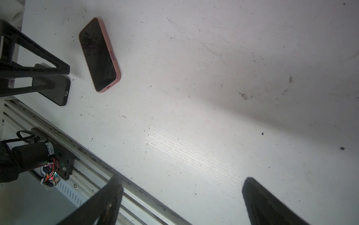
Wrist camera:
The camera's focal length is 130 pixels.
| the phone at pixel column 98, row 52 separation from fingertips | 0.326 m |
